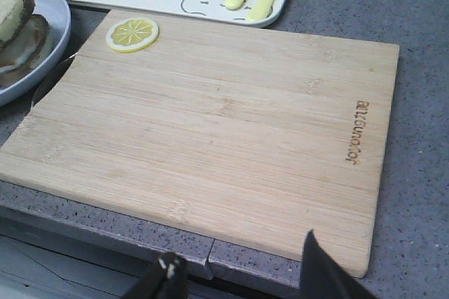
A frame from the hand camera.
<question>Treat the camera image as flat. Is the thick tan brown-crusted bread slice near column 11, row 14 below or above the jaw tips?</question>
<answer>In the camera image, the thick tan brown-crusted bread slice near column 11, row 14 is above the jaw tips.</answer>
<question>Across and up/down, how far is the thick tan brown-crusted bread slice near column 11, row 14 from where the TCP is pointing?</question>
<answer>That's 230 mm to the left and 88 mm up.</answer>
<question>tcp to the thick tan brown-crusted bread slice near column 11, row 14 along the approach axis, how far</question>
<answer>It's 315 mm.</answer>
